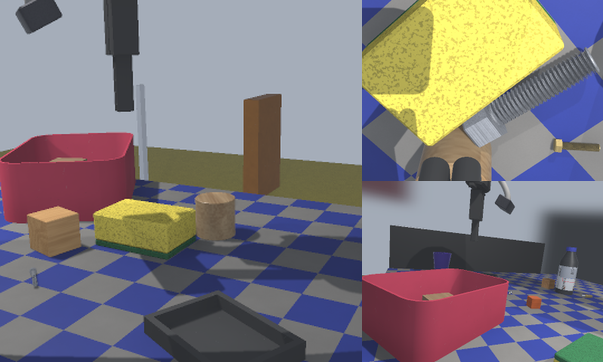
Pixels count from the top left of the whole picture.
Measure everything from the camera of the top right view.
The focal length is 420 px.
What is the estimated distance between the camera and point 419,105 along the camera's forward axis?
21.1 cm

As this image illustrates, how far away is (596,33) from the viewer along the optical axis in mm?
228

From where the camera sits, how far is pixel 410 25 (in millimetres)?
191

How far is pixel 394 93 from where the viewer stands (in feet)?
0.683

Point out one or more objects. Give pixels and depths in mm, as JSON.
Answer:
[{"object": "sponge", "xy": [458, 46], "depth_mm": 196}, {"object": "bolt", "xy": [527, 97], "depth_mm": 229}]
